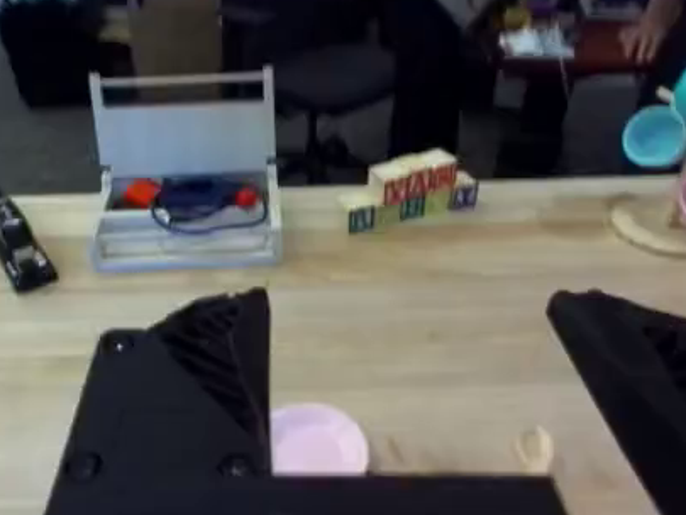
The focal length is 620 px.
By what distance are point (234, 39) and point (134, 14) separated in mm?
1024

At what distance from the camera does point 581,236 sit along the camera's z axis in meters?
0.657

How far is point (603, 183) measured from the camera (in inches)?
29.48

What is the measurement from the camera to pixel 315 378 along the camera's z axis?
479 millimetres

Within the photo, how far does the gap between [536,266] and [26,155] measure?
2.713 meters

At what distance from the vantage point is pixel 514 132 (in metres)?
1.654

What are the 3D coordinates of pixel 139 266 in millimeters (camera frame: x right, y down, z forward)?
(-196, 9, 576)

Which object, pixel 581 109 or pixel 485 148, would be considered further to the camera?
pixel 581 109

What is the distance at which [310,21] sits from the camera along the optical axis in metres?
2.210

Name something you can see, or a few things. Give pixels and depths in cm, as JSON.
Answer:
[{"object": "pink plate", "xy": [317, 441], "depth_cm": 42.6}]

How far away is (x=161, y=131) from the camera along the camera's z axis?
621 mm

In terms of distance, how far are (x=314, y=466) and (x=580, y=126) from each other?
8.863 feet

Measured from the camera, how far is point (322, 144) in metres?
2.635

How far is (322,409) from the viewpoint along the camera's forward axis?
17.29 inches

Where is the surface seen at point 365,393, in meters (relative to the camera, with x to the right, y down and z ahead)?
(0.016, 0.103, 0.469)

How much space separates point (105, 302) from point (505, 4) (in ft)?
4.272

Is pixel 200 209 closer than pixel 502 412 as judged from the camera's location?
No

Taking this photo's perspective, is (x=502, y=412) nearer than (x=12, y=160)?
Yes
